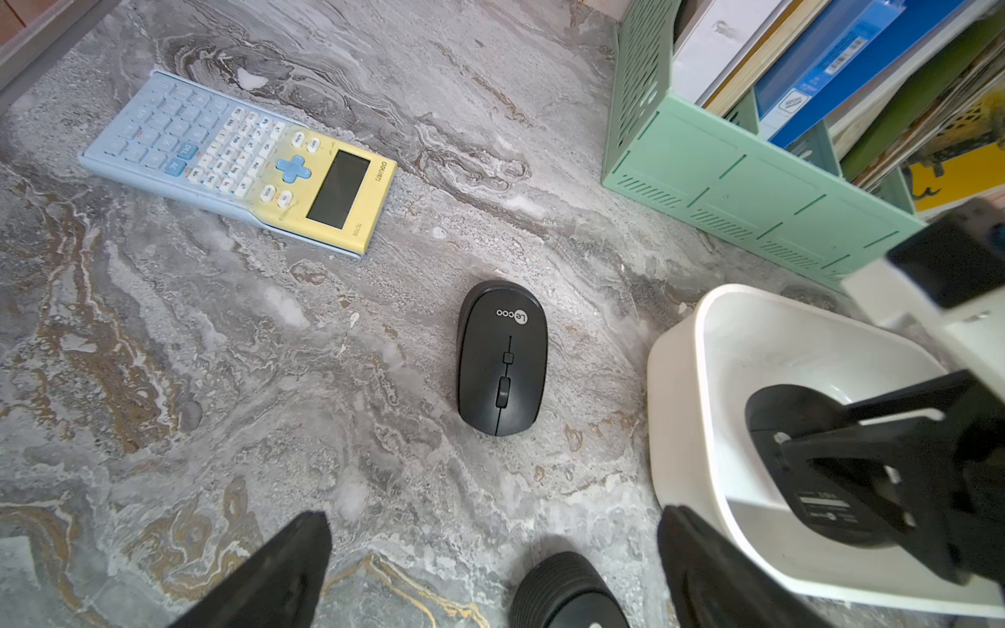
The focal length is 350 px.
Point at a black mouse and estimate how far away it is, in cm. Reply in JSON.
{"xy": [500, 323], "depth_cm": 21.7}
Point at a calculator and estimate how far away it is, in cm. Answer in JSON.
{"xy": [190, 145], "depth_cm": 21.7}
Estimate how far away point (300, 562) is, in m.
0.078
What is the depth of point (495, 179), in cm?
29.7
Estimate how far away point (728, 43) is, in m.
0.252
